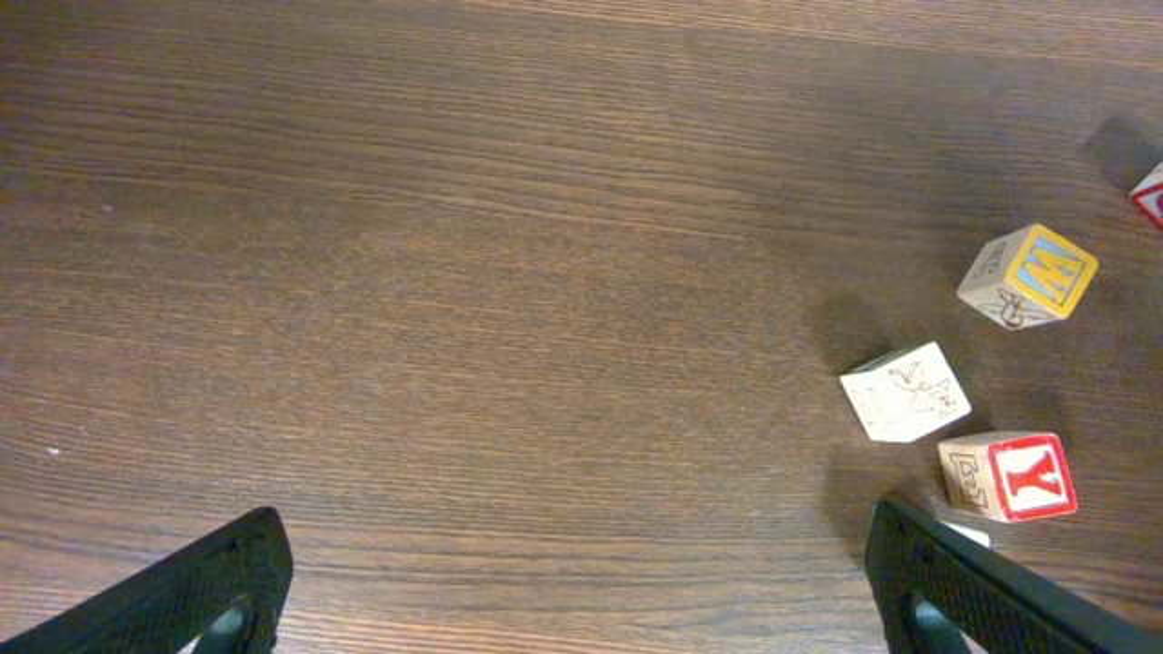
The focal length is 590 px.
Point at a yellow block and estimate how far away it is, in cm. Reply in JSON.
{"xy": [1051, 271], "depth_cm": 23.9}
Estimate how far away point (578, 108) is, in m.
0.28
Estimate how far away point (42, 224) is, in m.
0.27
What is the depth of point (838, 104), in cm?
28.6
